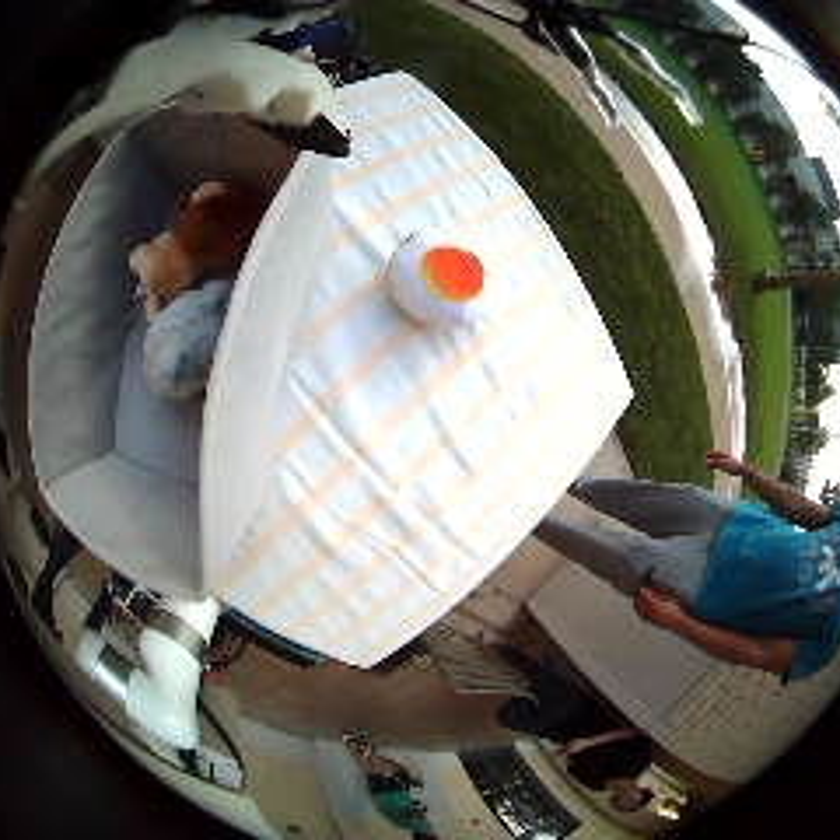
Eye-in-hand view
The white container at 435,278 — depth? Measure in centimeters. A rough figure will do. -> 23
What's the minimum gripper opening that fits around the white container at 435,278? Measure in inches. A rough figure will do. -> 3
